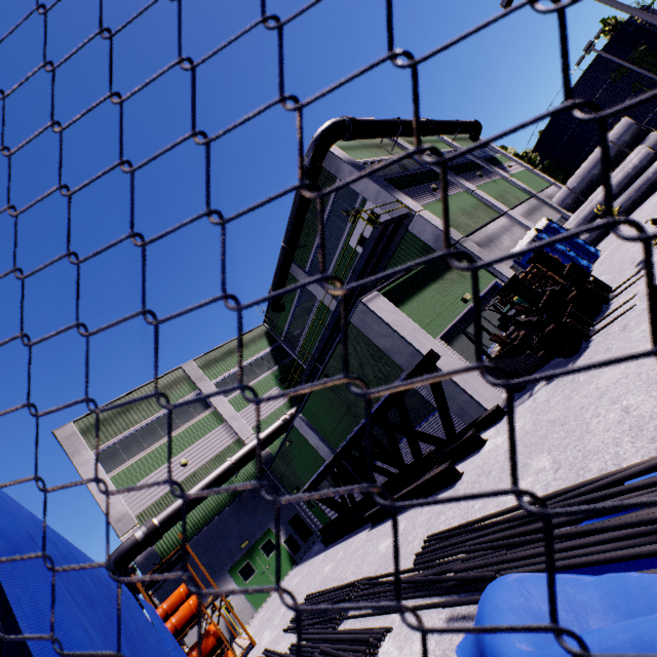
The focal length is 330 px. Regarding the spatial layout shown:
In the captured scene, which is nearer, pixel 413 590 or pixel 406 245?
pixel 413 590

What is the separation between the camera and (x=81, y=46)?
40 centimetres

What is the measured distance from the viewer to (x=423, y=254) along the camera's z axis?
1720cm

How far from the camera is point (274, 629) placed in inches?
440

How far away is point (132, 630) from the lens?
2.08 m

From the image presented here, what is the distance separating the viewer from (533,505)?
443cm

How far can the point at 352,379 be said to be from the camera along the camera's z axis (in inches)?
10.5

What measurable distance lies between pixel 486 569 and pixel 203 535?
63.0 ft

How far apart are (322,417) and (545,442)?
10.5 meters

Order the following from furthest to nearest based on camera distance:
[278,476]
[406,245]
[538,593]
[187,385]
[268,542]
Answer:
1. [187,385]
2. [278,476]
3. [268,542]
4. [406,245]
5. [538,593]

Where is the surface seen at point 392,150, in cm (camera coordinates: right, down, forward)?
(433, -1202, 2217)

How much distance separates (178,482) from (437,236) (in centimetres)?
1738

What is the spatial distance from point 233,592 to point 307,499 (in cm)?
12

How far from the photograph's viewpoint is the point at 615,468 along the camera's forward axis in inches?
146

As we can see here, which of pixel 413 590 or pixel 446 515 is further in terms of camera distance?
pixel 446 515

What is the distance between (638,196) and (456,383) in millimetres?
15736

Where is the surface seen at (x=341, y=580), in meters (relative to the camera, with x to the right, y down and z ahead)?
(0.36, 7.03, 9.16)

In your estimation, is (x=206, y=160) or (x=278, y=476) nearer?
(x=206, y=160)

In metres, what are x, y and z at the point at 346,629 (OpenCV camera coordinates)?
(0.34, 5.68, 6.20)

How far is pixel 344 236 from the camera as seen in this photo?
20062mm

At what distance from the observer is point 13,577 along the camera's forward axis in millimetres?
777

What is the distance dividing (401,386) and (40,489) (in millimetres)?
437

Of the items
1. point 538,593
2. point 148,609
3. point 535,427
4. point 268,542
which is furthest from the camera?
point 268,542
